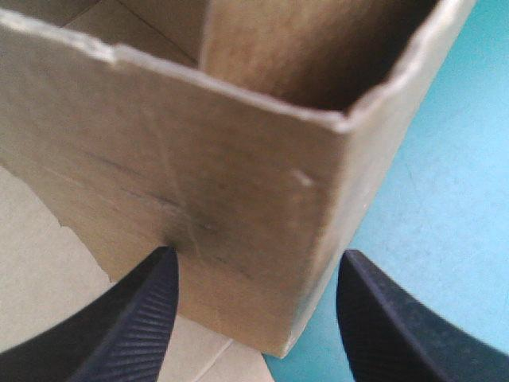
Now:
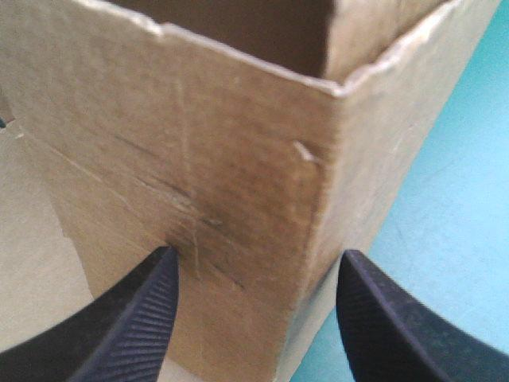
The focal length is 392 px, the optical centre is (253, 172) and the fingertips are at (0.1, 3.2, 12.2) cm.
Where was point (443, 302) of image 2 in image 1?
[450, 245]
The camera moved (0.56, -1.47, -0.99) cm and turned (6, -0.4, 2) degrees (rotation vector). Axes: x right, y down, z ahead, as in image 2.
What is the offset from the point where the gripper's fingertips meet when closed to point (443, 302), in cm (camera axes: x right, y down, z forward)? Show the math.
In image 1: (450, 245)
Lens distortion: small
Corrected for the turn = (450, 245) rotated by (-6, 0.4, -2) degrees = (462, 282)
Parallax in y = 282 - 302 = -20 px
Pixels from centre = 282 - 172 = 110 px
Depth = (focal length * move down - pixels from centre * move ahead) / parallax = (392 * (-1.47) - 110 * (-0.99)) / (-20) = (-576.24 - (-108.9)) / (-20) = -467.34 / (-20) = 23.4 cm
Right of the camera ≈ 11.2 cm
Down from the camera ≈ 7.7 cm
From the fingertips = (right, down, depth) - fingertips = (11.2, 7.7, 23.4) - (0.1, 3.2, 12.2) = (11.1, 4.5, 11.2) cm
Would closing now pinch that exact spot? no
